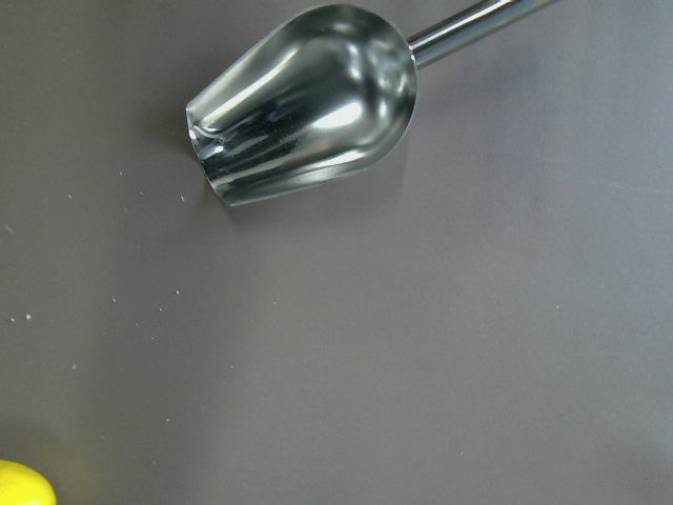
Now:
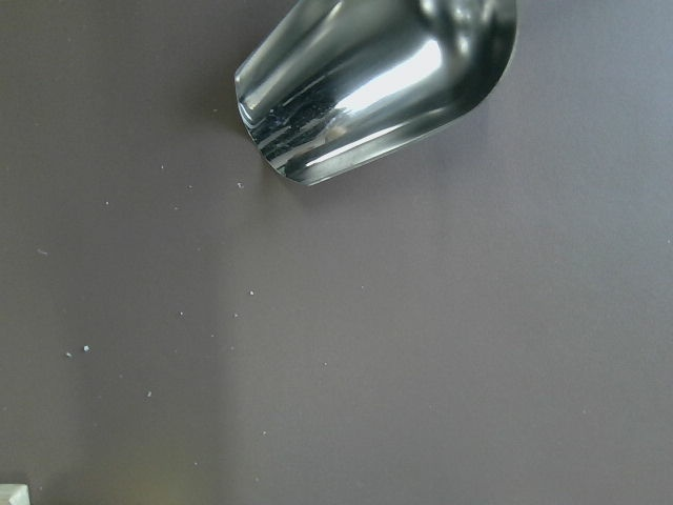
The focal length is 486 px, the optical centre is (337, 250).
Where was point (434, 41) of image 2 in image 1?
[357, 101]
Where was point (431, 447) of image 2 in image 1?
[317, 461]
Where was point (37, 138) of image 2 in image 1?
[22, 132]
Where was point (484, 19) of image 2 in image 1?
[399, 91]
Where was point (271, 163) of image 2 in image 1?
[212, 183]
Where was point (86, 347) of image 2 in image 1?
[28, 316]
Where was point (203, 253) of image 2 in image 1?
[142, 250]
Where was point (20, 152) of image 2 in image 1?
[6, 141]
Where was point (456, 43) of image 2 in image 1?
[377, 105]
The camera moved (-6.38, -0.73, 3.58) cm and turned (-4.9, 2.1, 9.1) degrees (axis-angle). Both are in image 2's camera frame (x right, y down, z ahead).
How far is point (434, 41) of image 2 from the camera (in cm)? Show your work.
Match in image 1: (357, 101)
Lens distortion: small
With the camera's turn undone = (357, 101) rotated by (4.9, -2.1, -9.1) degrees = (312, 54)
Parallax in x = 312 − 434 = -122 px
Pixels from centre = 312 − 337 = -25 px
Depth = (focal length × move right − pixels from centre × move ahead) ÷ parallax = (486 × (-6.38) − (-25) × 3.58) ÷ (-122) = (-3100.68 − (-89.5)) ÷ (-122) = -3011.18 ÷ (-122) = 24.7 cm
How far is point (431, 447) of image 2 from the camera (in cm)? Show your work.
Match in image 1: (317, 461)
Lens distortion: small
With the camera's turn undone = (317, 461) rotated by (4.9, -2.1, -9.1) degrees = (329, 415)
Parallax in x = 329 − 431 = -102 px
Pixels from centre = 329 − 337 = -8 px
Depth = (focal length × move right − pixels from centre × move ahead) ÷ parallax = (486 × (-6.38) − (-8) × 3.58) ÷ (-102) = (-3100.68 − (-28.64)) ÷ (-102) = -3072.04 ÷ (-102) = 30.1 cm
